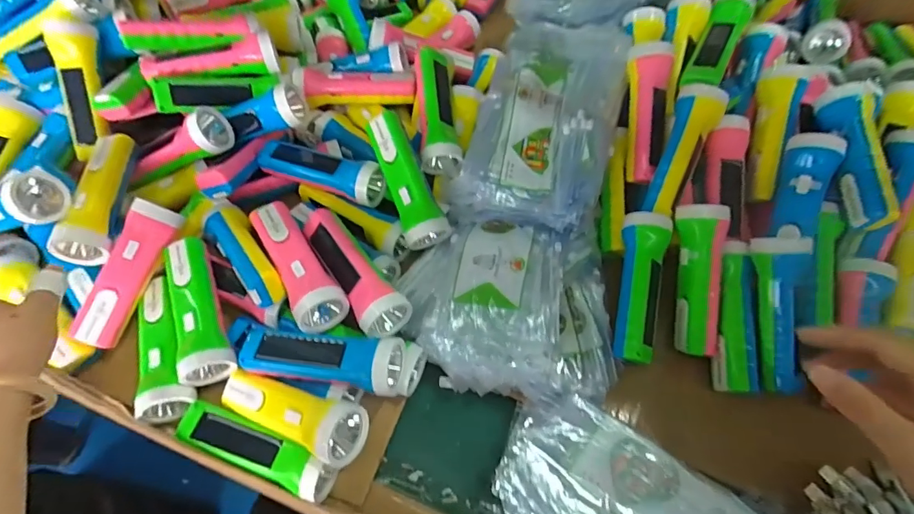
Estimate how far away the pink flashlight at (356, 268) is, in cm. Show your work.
Edge pixels: (305, 222), (398, 331)
Physical size ≈ 15.5 cm
Size in pixels = √((398 − 305)² + (331 − 222)²) = 143 px
Focal length ≈ 460 px
Depth = focal length × physical size / size in pixels = 460 × 15.5 / 143 = 49.9 cm
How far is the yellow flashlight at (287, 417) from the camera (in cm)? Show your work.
Edge pixels: (230, 374), (363, 447)
Physical size ≈ 14.7 cm
Size in pixels = √((363 − 230)² + (447 − 374)²) = 152 px
Depth = focal length × physical size / size in pixels = 460 × 14.7 / 152 = 44.5 cm
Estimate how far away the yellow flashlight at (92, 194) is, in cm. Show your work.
Edge pixels: (110, 134), (72, 265)
Physical size ≈ 16.0 cm
Size in pixels = √((110 − 72)² + (265 − 134)²) = 136 px
Depth = focal length × physical size / size in pixels = 460 × 16.0 / 136 = 54.1 cm
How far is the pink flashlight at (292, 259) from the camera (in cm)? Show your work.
Edge pixels: (273, 201), (329, 329)
Physical size ≈ 15.2 cm
Size in pixels = √((329 − 273)² + (329 − 201)²) = 140 px
Depth = focal length × physical size / size in pixels = 460 × 15.2 / 140 = 49.9 cm
